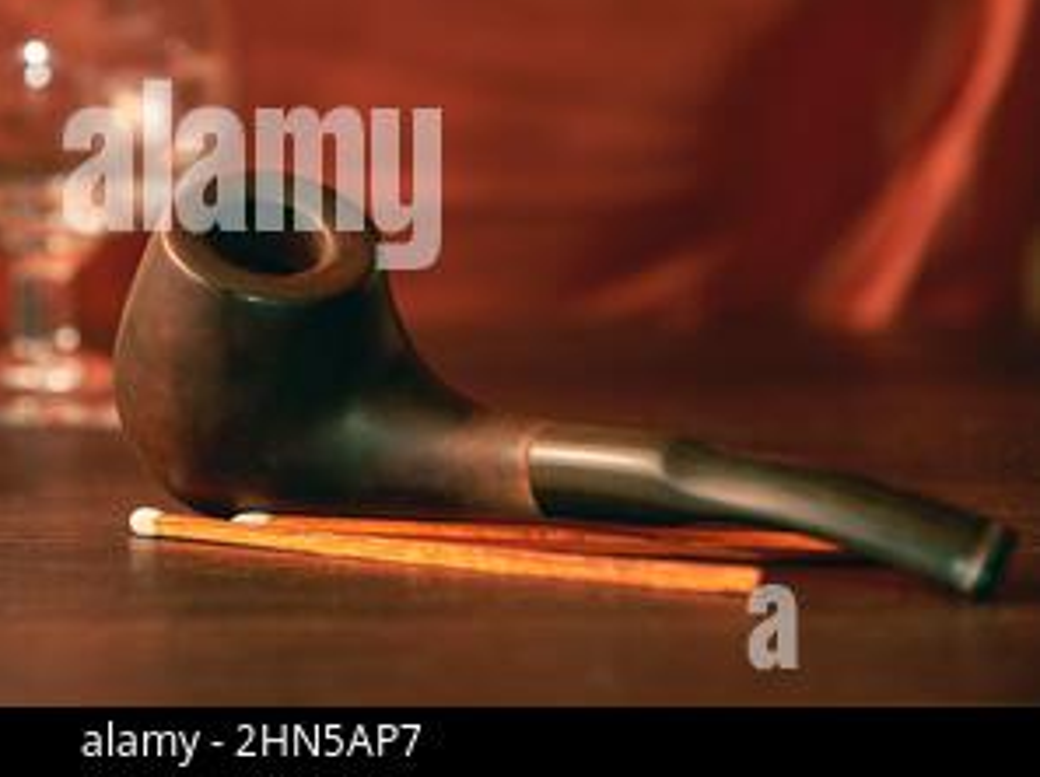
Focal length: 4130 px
Prompt: 6.2 cm: is the smoking pipe near (397, 435) wider than that?
Response: no

Prompt: distance camera the glass base near (26, 393)
I need it in centimeters.
Response: about 83.4 cm

Prompt: what length is the smoking pipe near (397, 435)
I need it in centimeters.
Response: about 13.8 cm

Prompt: Where along the depth axis is the smoking pipe near (397, 435), counting from the camera in centimeters?
Response: about 63.4 cm

Prompt: What distance separates the glass base near (26, 393) from the smoking pipe near (397, 435) in centimeters?
Response: about 21.2 cm

